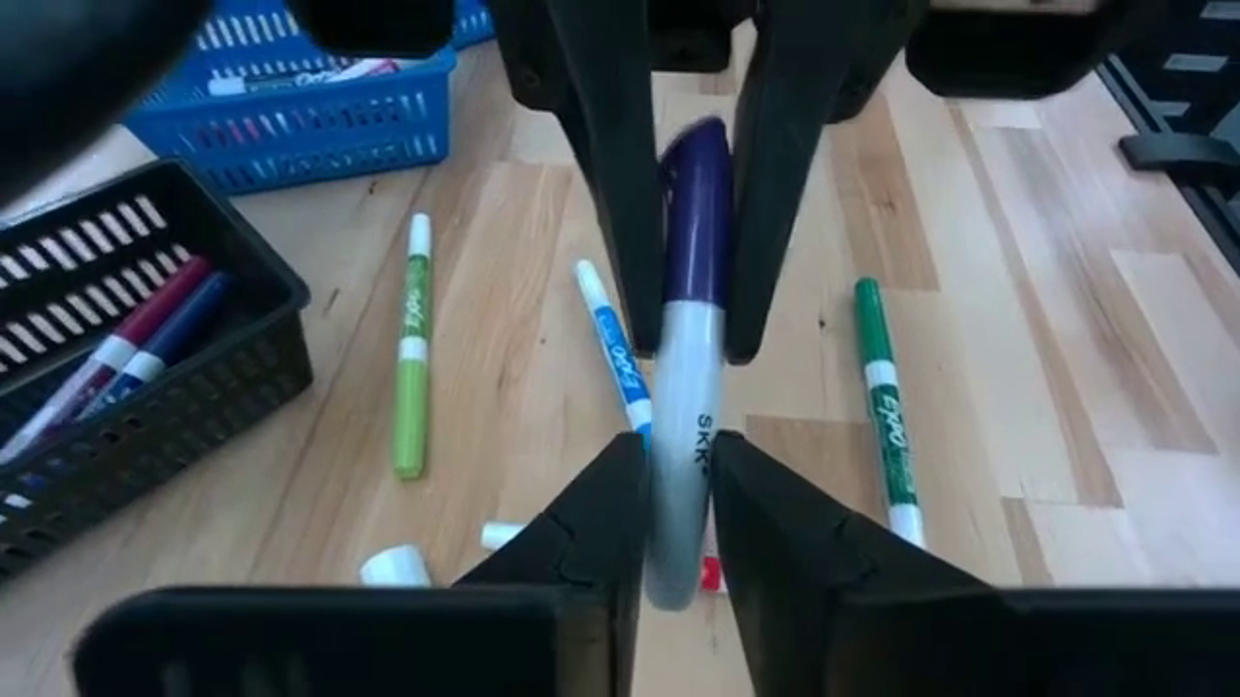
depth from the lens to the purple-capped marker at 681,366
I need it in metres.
0.105 m
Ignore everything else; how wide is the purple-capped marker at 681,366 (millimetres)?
11 mm
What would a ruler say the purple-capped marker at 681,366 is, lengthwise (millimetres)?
87 mm
